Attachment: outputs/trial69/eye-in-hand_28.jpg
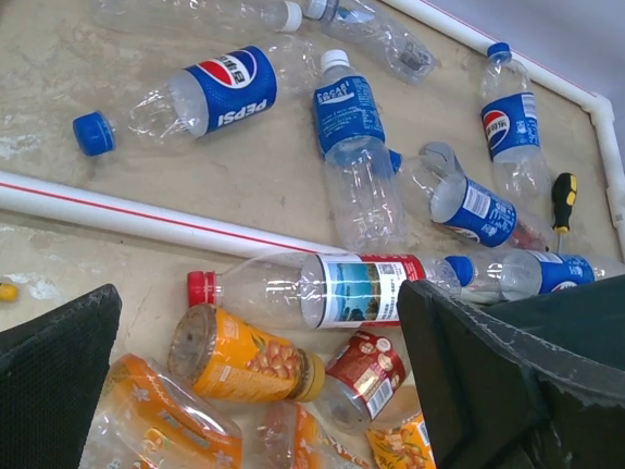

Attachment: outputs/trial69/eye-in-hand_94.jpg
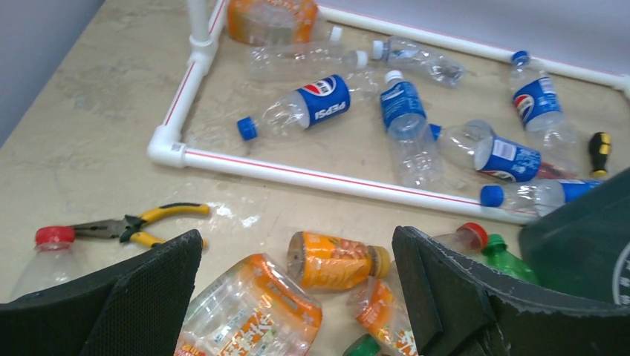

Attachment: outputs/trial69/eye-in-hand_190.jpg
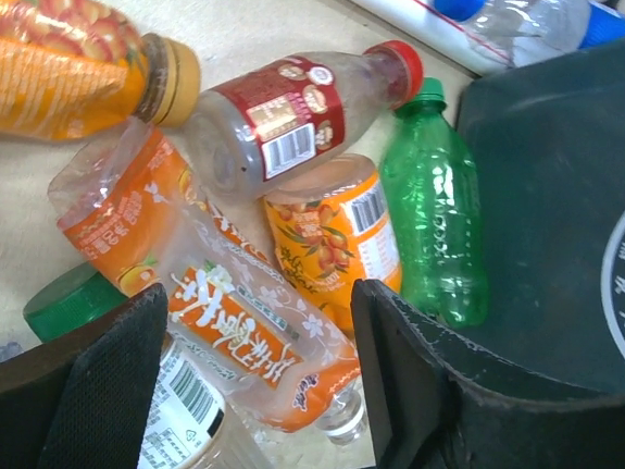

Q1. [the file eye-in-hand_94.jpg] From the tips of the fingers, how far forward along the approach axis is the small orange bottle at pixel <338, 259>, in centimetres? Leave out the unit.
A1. 8.8

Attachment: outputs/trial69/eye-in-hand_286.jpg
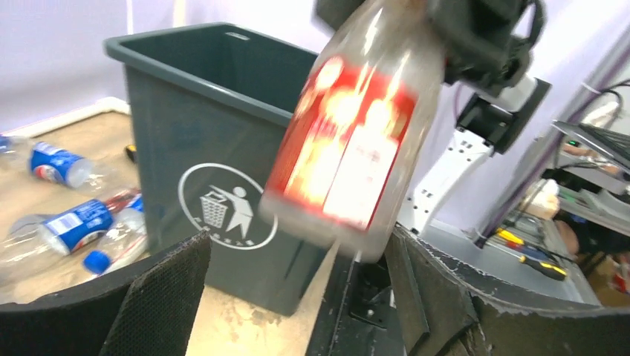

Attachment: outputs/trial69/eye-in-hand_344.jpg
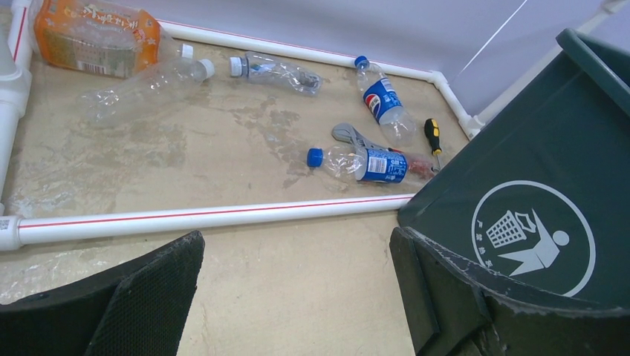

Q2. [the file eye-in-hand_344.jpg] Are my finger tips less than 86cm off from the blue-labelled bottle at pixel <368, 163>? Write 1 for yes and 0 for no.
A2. 1

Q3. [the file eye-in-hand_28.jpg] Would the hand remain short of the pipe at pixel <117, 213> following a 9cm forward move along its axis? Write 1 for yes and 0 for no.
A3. 1

